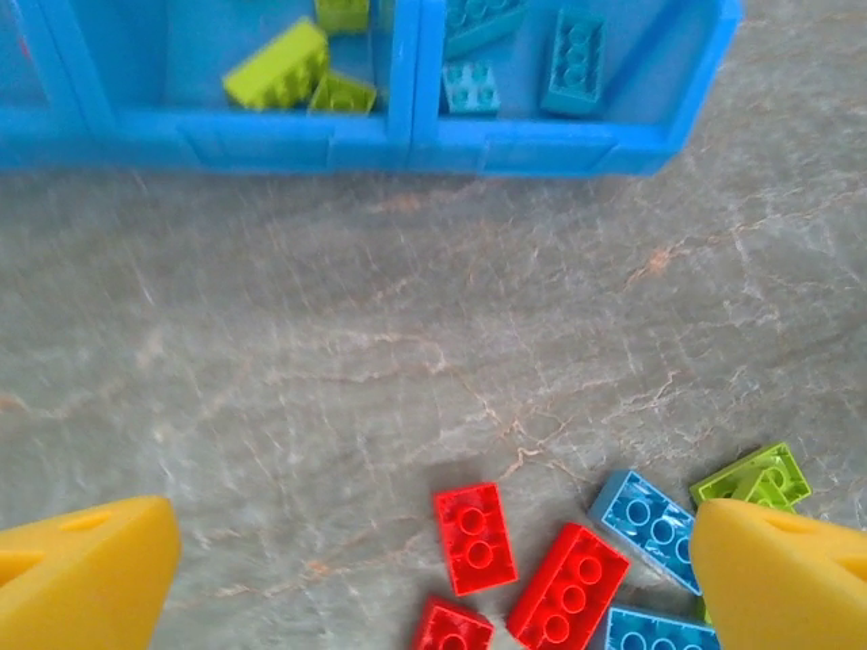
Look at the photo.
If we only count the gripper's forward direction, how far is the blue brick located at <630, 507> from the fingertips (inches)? About 5.8 inches, forward only.
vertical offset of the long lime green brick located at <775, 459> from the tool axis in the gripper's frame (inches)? Move the gripper 5.2 inches down.
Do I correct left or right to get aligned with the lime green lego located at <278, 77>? Left, as far as I can tell.
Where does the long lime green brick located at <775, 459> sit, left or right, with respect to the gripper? Right.
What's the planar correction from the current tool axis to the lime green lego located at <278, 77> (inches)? Shift 3.4 inches to the left and 2.7 inches up.
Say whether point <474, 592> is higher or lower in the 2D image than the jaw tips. Point <474, 592> is lower in the 2D image.
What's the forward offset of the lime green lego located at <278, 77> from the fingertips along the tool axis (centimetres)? It's 25.3 centimetres.
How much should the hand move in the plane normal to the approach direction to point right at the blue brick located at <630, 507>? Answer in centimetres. The sideways and vertical offset from the gripper's axis to the blue brick located at <630, 507> is 10.6 centimetres to the right and 13.9 centimetres down.
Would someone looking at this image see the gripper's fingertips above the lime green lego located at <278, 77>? No.
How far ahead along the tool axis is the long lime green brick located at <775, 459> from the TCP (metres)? Close to 0.176 metres.
